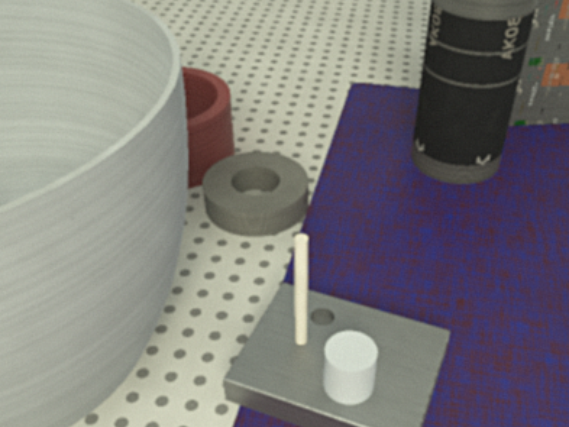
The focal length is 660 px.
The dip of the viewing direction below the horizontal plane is 38°.
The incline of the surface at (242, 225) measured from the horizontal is 90°.
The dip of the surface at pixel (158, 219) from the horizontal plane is 84°.
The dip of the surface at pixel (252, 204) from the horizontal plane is 0°.
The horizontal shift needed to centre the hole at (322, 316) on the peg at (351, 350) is 4 cm.
